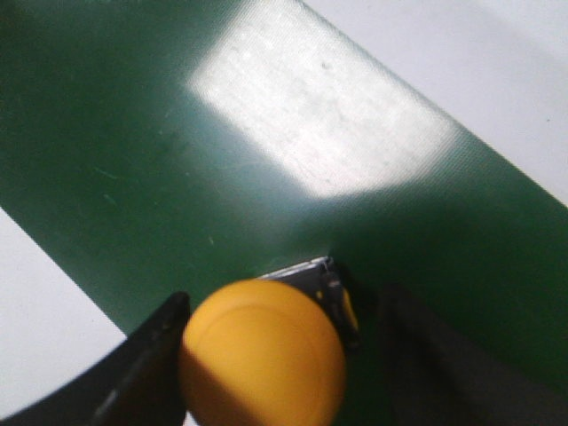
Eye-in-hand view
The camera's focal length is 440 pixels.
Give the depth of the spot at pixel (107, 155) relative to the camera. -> 18.6 centimeters
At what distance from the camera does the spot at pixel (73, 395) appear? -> 7.0 centimeters
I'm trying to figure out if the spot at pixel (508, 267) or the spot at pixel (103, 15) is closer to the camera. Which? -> The spot at pixel (508, 267)
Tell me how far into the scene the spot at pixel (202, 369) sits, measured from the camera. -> 9.2 centimeters
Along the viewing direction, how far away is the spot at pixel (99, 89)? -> 18.8 centimeters
